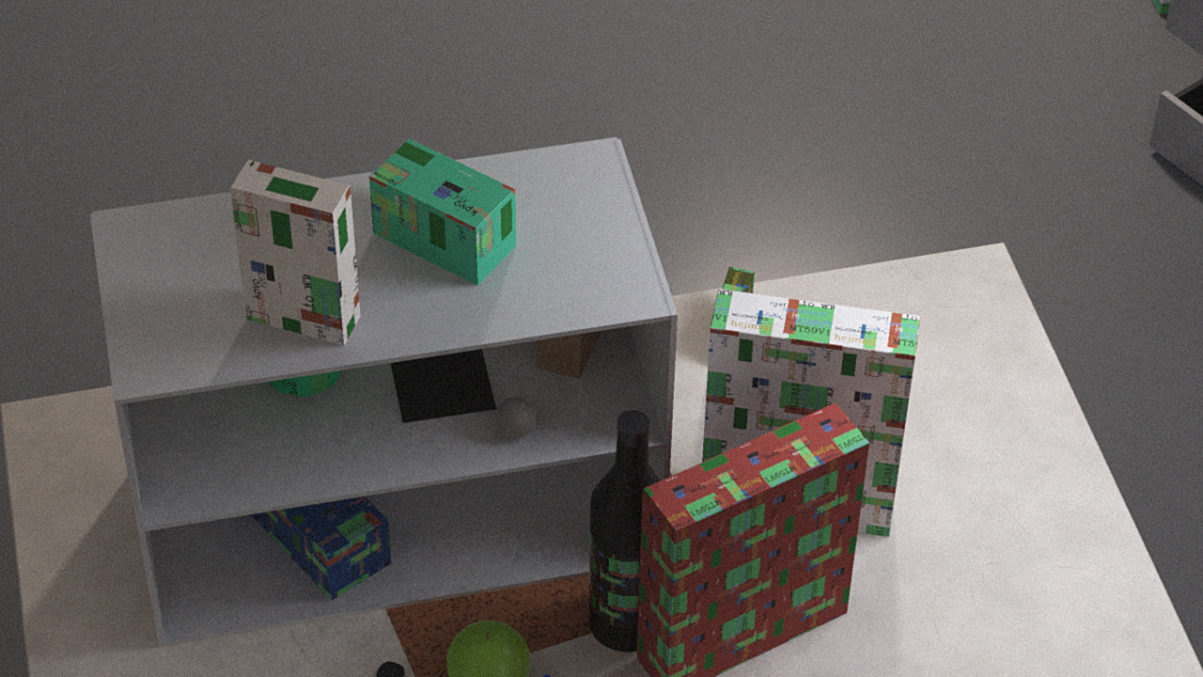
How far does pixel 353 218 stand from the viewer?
2526 millimetres

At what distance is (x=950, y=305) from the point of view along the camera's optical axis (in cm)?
296.5

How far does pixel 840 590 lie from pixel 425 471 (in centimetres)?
42.9

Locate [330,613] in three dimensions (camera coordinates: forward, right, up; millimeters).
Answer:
(2662, -268, -272)

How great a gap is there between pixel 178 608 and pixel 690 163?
1.565 meters

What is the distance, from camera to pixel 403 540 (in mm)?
2725

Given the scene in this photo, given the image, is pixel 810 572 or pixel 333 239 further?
pixel 810 572

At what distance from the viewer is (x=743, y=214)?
3.955 m

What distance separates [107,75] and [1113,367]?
1588 mm

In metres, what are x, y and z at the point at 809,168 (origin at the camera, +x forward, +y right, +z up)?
(4.023, 0.311, 0.254)

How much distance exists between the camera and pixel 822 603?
2638 mm

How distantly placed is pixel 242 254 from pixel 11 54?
1.936 m

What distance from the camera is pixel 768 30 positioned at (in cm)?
423.4

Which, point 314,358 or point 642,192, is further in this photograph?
point 642,192

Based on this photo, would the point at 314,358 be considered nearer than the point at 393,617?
Yes

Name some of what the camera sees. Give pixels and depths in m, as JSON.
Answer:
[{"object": "bottle", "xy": [619, 536], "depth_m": 2.510}, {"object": "box", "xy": [809, 374], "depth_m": 2.585}]

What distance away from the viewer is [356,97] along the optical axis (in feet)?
13.510

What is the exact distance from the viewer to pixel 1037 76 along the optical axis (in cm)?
416.9
